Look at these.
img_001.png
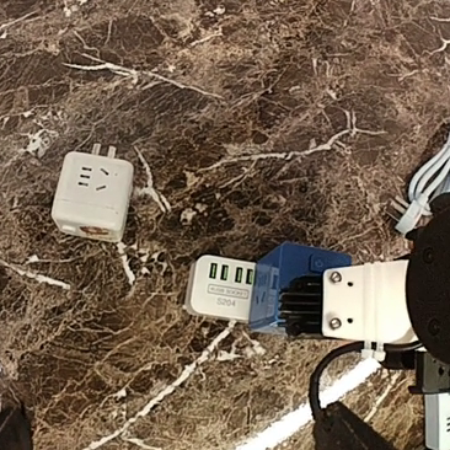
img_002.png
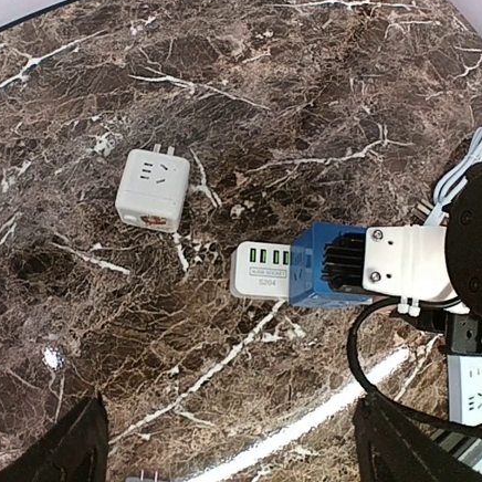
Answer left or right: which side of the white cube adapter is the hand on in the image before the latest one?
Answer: right
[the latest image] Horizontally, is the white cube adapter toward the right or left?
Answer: left
